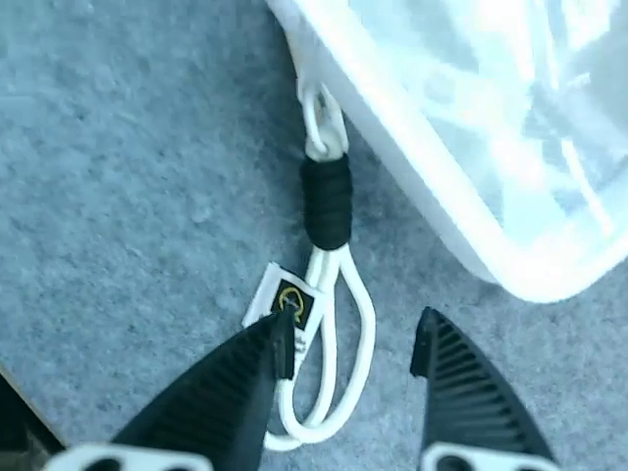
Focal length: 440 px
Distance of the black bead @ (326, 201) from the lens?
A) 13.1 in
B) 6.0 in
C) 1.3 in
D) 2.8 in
B
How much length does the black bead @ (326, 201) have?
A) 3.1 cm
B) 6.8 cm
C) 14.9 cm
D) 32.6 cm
A
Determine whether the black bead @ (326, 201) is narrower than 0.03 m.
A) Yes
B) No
A
